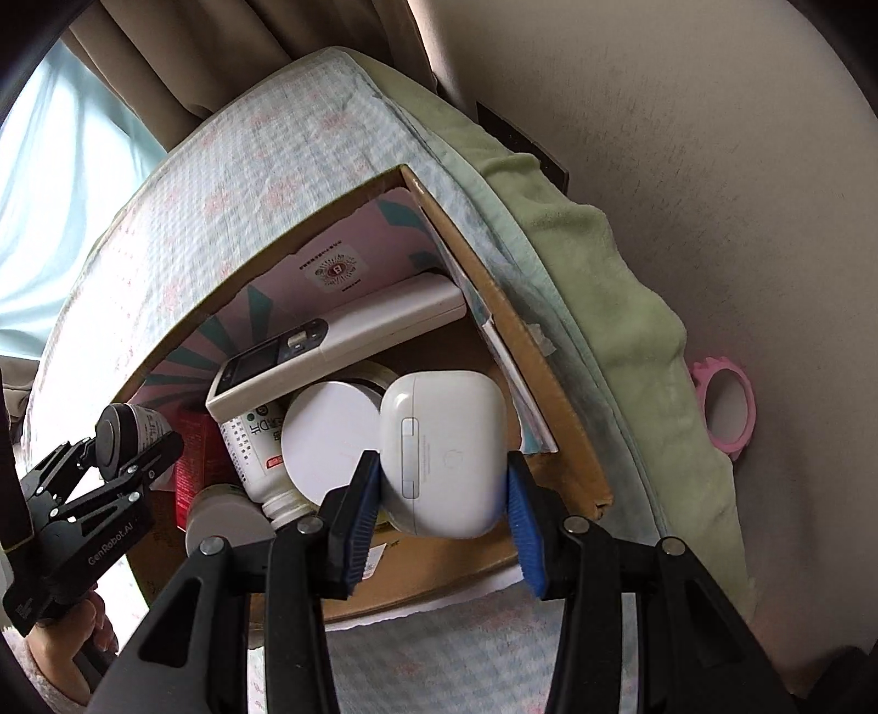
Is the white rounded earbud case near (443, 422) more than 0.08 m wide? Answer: No
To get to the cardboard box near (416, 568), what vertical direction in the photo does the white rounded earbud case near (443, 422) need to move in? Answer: Down
